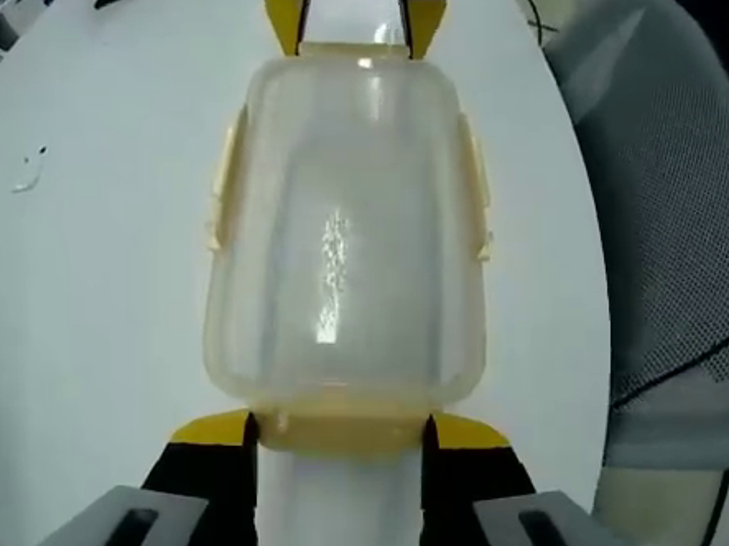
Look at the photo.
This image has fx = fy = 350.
**What's the depth to the point at (186, 227)? In millimetres, please.**
Roughly 233mm

**what depth is the white glossy tabletop @ (68, 290) at
In millimetres, please.**
Roughly 215mm

**In this photo, does the point at (229, 400) lie less than 80mm from the point the shot was taken from? Answer yes or no.**
No

**What's the distance to the point at (497, 12) from the camera position? In millimetres, please.**
Roughly 336mm

**The point at (162, 323) is how far from the camera? In millimetres, please.**
Roughly 211mm

**How far is it from the point at (186, 227) over to the white glossy tabletop @ (68, 290)? In millimetres, please.**
Roughly 129mm

